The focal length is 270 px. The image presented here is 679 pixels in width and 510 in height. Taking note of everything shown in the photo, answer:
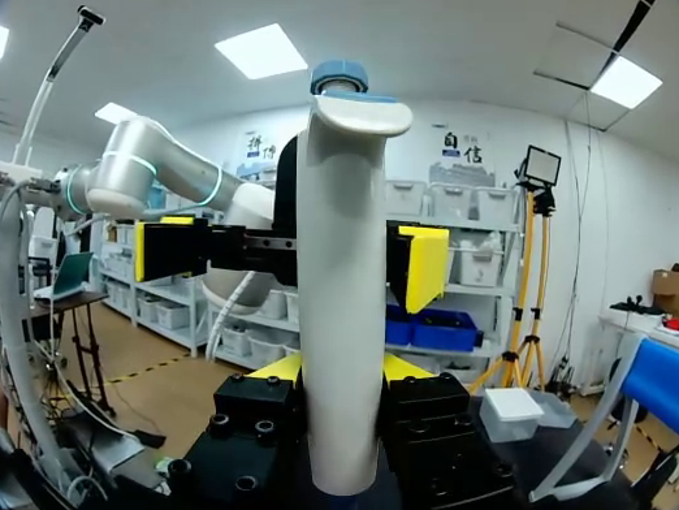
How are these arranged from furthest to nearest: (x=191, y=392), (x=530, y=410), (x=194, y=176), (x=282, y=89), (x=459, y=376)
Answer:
(x=282, y=89) → (x=459, y=376) → (x=191, y=392) → (x=194, y=176) → (x=530, y=410)

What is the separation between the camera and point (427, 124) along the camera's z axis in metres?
2.210

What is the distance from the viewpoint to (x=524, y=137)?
1944mm

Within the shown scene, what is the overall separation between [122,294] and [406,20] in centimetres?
414.7

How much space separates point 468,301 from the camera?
2.091m

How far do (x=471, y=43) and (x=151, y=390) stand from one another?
3356 millimetres

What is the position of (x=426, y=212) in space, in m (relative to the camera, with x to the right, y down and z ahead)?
(0.615, -0.301, 1.875)

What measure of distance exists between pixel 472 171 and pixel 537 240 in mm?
824

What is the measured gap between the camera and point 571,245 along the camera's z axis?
70.60 inches

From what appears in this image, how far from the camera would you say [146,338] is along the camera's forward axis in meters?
2.299

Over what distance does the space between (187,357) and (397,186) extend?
2.314 meters

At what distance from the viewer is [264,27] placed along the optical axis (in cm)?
138.8

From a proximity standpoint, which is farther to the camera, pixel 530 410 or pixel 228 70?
pixel 228 70

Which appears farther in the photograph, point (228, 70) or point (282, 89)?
point (282, 89)

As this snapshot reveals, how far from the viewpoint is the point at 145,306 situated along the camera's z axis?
8.285 ft

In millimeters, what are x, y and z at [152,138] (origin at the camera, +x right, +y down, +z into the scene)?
(-341, -210, 382)

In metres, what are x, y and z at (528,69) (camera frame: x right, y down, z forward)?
(1.465, -1.440, 1.377)

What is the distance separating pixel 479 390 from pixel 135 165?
2195 millimetres

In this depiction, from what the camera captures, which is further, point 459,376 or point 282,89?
point 282,89

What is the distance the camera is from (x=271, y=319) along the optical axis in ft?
6.630

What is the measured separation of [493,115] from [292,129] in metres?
2.009

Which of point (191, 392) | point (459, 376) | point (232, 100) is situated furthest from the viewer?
point (232, 100)

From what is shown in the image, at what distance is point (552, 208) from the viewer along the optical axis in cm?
145.2
